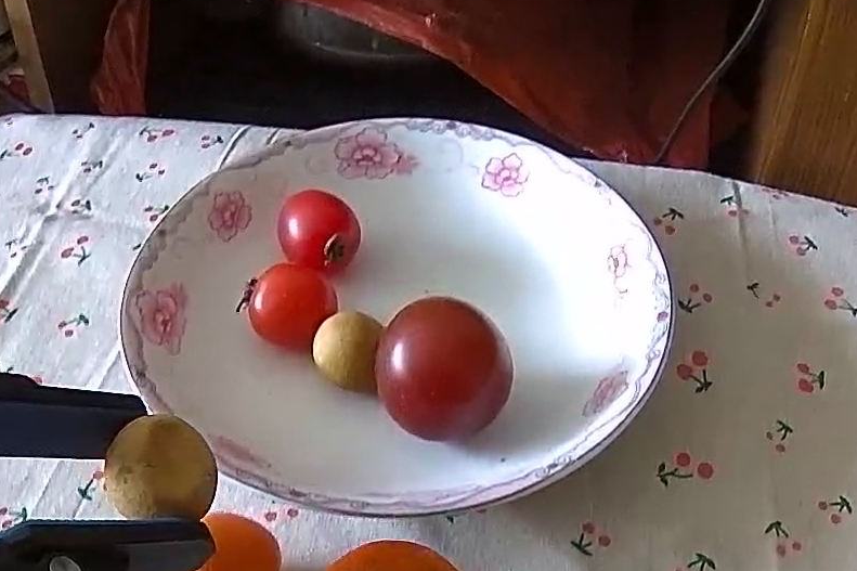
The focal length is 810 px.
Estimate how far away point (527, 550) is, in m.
0.231
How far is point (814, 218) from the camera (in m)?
0.303
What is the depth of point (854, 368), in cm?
26.5
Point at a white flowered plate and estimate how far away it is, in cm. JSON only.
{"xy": [482, 216], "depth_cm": 30.9}
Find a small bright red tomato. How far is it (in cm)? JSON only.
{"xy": [314, 225], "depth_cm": 28.0}
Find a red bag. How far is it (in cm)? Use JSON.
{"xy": [597, 25], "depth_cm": 41.0}
